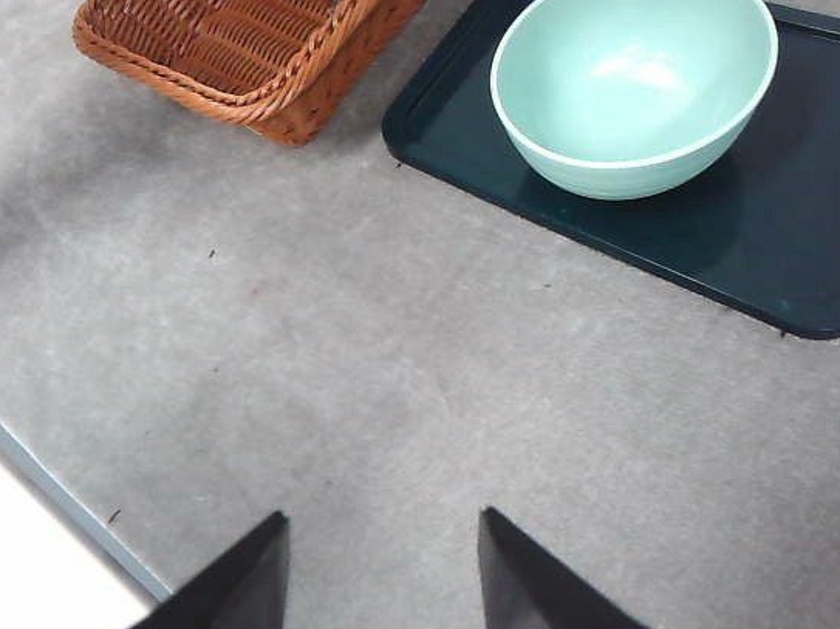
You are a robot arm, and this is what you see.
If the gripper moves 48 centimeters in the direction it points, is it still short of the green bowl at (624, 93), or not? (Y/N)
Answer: N
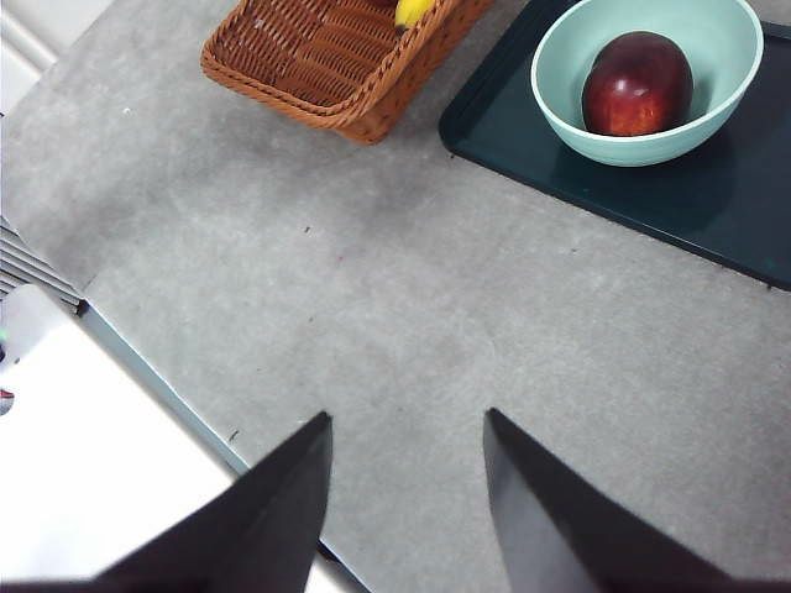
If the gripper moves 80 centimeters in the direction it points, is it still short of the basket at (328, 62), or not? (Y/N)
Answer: N
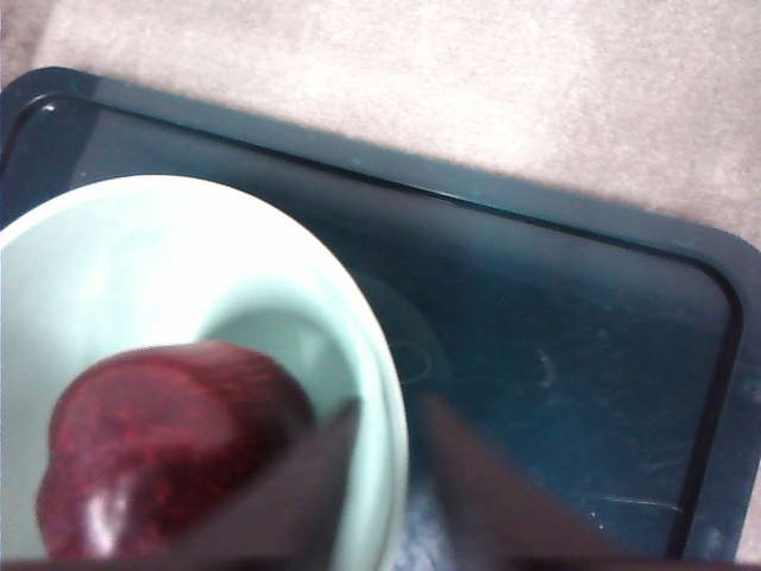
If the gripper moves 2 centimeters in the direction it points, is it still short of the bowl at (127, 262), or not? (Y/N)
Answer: Y
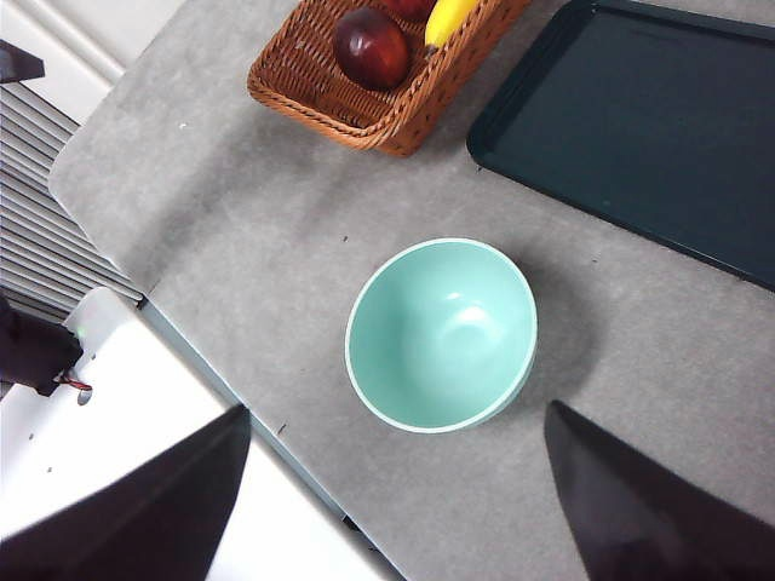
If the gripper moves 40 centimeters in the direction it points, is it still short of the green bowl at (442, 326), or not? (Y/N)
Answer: N
